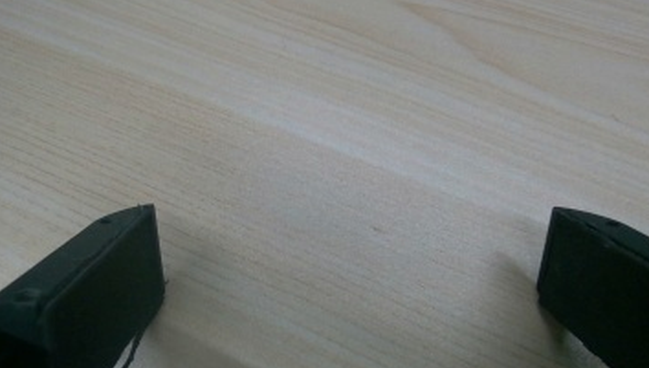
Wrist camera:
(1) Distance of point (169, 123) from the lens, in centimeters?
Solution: 12.1 centimeters or so.
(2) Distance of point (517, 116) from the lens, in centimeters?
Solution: 12.6 centimeters or so.
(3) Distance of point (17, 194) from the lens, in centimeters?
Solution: 10.9 centimeters or so.
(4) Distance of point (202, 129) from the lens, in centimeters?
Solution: 12.0 centimeters or so.
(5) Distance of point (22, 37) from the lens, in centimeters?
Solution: 13.7 centimeters or so.
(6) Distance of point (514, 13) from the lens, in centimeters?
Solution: 14.8 centimeters or so.
